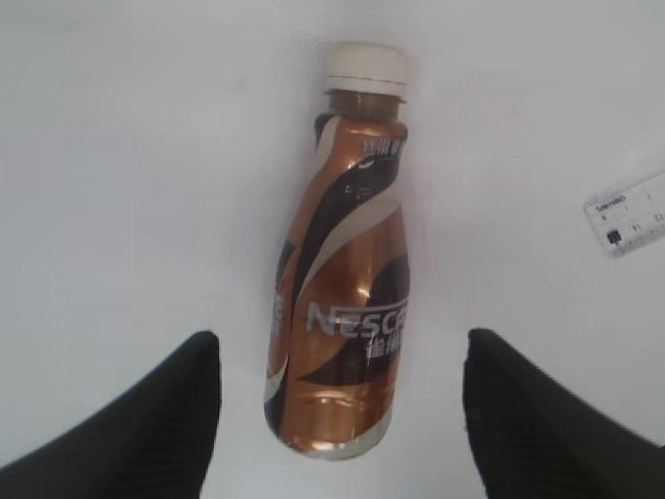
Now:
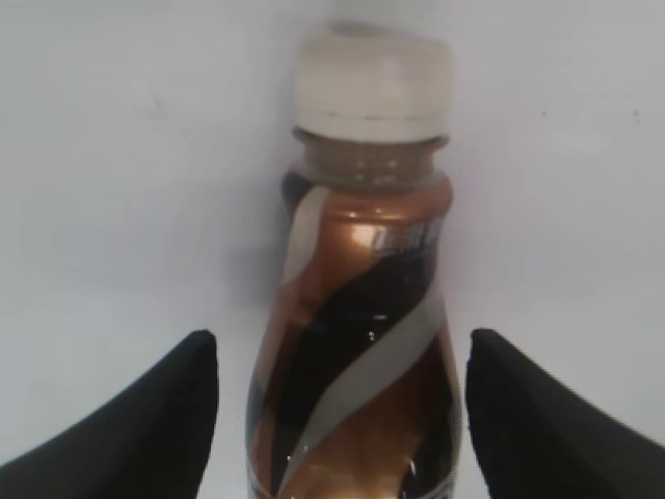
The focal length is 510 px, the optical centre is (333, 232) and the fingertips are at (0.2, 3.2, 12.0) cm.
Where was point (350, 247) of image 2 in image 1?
[351, 149]
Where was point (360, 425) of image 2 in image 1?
[350, 251]
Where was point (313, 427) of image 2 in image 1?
[322, 253]
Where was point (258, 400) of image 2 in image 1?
[289, 247]
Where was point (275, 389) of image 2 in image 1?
[302, 234]
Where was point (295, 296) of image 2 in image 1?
[317, 181]
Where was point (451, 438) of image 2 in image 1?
[404, 276]
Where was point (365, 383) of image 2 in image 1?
[355, 226]
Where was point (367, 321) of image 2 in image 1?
[358, 191]
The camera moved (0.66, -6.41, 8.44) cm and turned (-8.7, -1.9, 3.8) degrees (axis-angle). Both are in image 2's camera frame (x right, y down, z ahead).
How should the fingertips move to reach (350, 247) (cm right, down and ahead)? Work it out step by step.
Same point in image 1: (351, 149)
Lens distortion: small
With the camera's turn undone = (351, 149) rotated by (8.7, 1.9, -3.8) degrees = (361, 65)
Disparity in y = 65 - 247 = -182 px
Pixels from centre = 65 - 232 = -167 px
Depth = (focal length * move down - pixels from centre * move ahead) / disparity = (510 * (-6.41) - (-167) * 8.44) / (-182) = (-3269.1 - (-1409.48)) / (-182) = -1859.62 / (-182) = 10.2 cm
Right of the camera = (x - centre x) * depth / focal length = (350 - 333) * 10.2 / 510 = 0.3 cm
Down from the camera = (y - centre y) * depth / focal length = (247 - 232) * 10.2 / 510 = 0.3 cm
From the fingertips = (right, down, depth) - fingertips = (0.3, 0.3, 10.2) - (0.2, 3.2, 12.0) = (0.1, -2.9, -1.8) cm
Between the fingers? no
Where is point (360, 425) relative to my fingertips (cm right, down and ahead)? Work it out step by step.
Same point in image 1: (350, 251)
Lens distortion: small
With the camera's turn undone = (350, 251) rotated by (8.7, 1.9, -3.8) degrees = (366, 172)
Disparity in y = 172 - 425 = -253 px
Pixels from centre = 172 - 232 = -60 px
Depth = (focal length * move down - pixels from centre * move ahead) / disparity = (510 * (-6.41) - (-60) * 8.44) / (-253) = (-3269.1 - (-506.4)) / (-253) = -2762.7 / (-253) = 10.9 cm
Right of the camera = (x - centre x) * depth / focal length = (360 - 333) * 10.9 / 510 = 0.6 cm
Down from the camera = (y - centre y) * depth / focal length = (425 - 232) * 10.9 / 510 = 4.1 cm
From the fingertips = (right, down, depth) - fingertips = (0.6, 4.1, 10.9) - (0.2, 3.2, 12.0) = (0.4, 0.9, -1.1) cm
Between the fingers? yes
